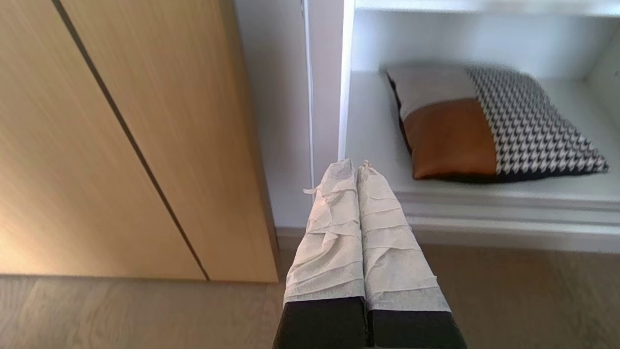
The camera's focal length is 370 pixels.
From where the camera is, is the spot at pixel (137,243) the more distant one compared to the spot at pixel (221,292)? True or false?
false

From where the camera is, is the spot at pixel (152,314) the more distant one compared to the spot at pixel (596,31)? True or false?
false

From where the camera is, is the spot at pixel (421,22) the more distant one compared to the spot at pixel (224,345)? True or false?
true

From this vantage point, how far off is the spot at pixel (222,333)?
approximately 77.6 cm

